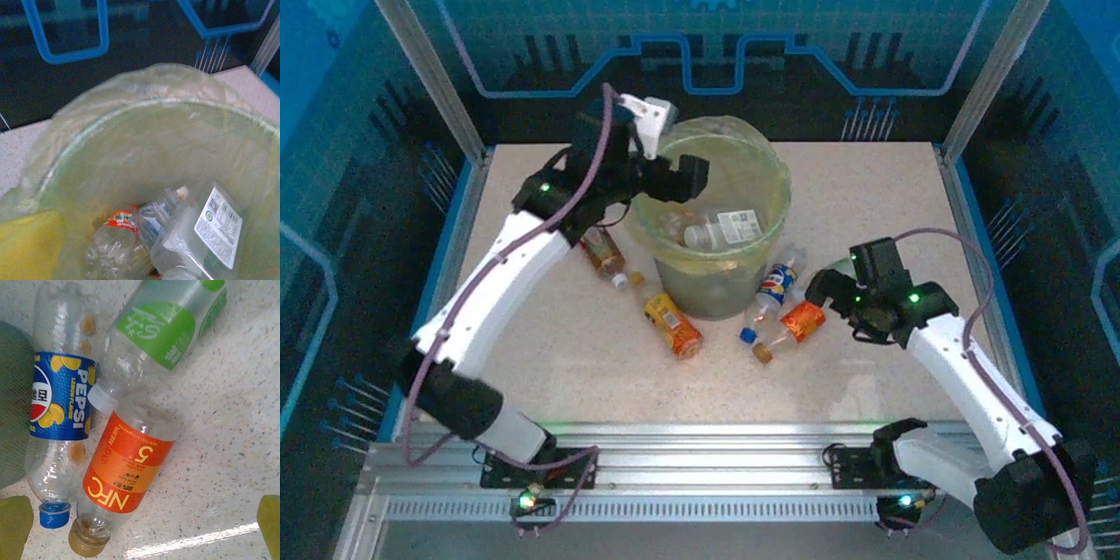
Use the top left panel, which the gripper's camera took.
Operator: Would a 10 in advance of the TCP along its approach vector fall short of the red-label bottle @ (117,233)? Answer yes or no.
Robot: No.
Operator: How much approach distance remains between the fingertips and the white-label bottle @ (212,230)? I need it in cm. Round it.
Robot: 12 cm or so.
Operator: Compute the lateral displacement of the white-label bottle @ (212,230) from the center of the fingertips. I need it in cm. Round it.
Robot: It's 5 cm to the right.
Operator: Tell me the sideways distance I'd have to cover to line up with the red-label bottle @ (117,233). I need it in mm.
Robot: That's 67 mm to the left.
